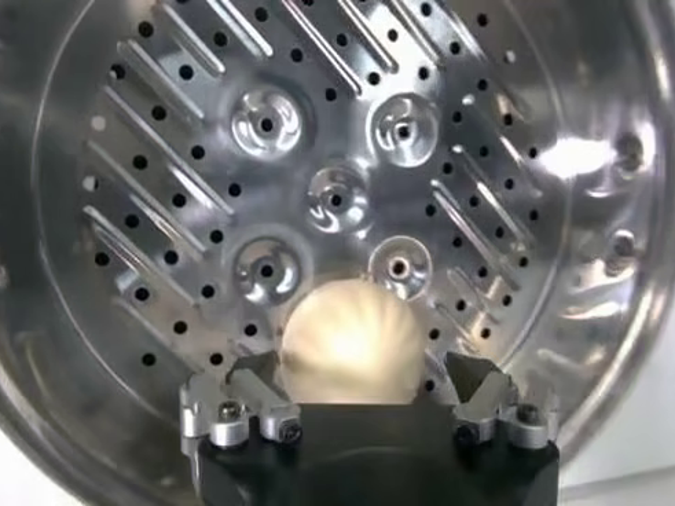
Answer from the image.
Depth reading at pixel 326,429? 15.2 cm
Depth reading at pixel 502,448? 14.5 cm
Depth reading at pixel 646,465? 50.9 cm
